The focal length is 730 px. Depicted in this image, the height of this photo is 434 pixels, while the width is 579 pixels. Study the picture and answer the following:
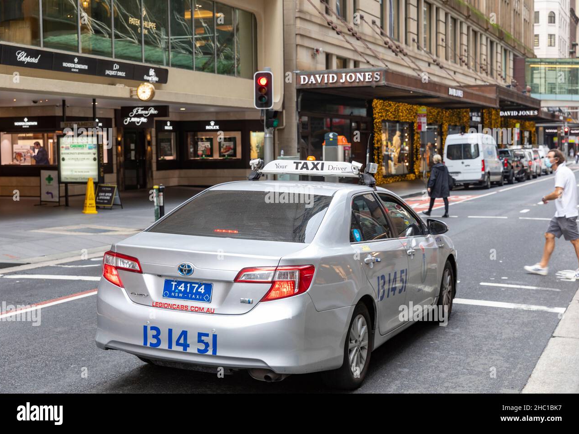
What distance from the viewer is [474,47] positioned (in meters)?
55.6

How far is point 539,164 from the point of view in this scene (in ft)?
153

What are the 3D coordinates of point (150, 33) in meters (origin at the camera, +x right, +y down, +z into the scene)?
(-4.42, -5.81, 23.25)

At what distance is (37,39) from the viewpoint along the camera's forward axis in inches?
746

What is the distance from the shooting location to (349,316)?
16.8 ft

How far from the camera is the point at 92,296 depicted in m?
9.15

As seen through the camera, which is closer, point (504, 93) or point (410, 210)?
point (410, 210)

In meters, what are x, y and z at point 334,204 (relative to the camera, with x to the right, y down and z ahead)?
(0.34, -0.09, 5.54)

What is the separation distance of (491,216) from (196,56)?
1173cm

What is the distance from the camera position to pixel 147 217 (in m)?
19.3

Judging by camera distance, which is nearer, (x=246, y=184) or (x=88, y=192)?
(x=246, y=184)

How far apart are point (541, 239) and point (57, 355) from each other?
36.6 ft

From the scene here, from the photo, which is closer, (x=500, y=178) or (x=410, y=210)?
(x=410, y=210)

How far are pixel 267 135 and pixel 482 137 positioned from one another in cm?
1925

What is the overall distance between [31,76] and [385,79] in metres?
13.3

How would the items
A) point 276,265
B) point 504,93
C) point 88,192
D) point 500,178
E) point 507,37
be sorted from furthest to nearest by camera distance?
point 507,37 > point 504,93 > point 500,178 > point 88,192 > point 276,265

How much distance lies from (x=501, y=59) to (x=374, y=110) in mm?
33827

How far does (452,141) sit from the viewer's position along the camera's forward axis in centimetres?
3256

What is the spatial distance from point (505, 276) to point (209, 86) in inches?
688

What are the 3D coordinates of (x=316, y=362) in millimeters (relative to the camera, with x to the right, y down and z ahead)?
(179, 955, 4816)

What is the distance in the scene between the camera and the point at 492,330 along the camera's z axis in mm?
7337

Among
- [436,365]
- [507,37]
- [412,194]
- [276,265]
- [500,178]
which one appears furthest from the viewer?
[507,37]

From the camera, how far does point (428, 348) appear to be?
6.65m
